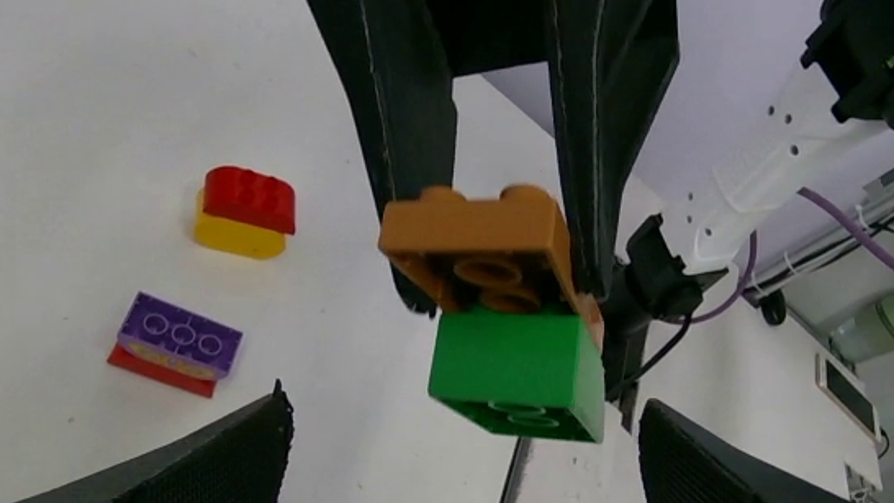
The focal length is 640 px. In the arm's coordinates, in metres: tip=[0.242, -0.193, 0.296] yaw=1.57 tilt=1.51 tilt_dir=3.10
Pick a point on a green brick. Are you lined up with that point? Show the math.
Green brick: at (523, 376)
Spot straight below the gripper: (460, 407)
Offset right in the picture ≈ -0.001 m
Offset up in the picture ≈ -0.004 m
Picture right, in the arm's axes = (cos(yaw), sin(yaw)) = (cos(1.57), sin(1.57)) = (0.001, 1.000)
Picture up, in the arm's axes = (-sin(yaw), cos(yaw)) = (-1.000, 0.001)
Move = offset right * picture right + offset up * picture up = -0.001 * (0.001, 1.000) + (-0.004) * (-1.000, 0.001) = (0.004, -0.001) m
New position = tip + move = (0.242, -0.193) + (0.004, -0.001) = (0.246, -0.194) m
Length of the move = sqrt(0.004^2 + (-0.001)^2) = 0.004 m
Lined up (within 0.02 m)? 0.004 < 0.02, so yes
